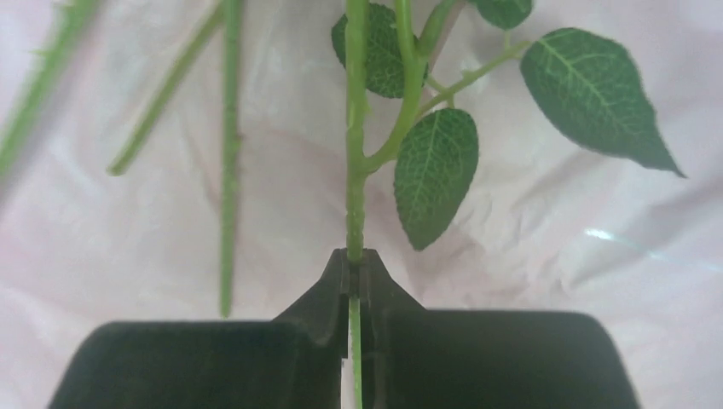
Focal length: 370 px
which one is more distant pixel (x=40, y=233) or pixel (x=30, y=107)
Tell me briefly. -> Pixel (x=40, y=233) lies farther out.
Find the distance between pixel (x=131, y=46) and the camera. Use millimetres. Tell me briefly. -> Its depth is about 127 millimeters.
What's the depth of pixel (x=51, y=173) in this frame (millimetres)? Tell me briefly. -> It's 160 millimeters away.
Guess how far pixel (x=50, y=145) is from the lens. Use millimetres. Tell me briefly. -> Close to 153 millimeters.
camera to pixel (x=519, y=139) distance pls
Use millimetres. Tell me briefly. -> Depth: 133 millimeters.
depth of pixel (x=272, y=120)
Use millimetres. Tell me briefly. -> That's 137 millimeters.
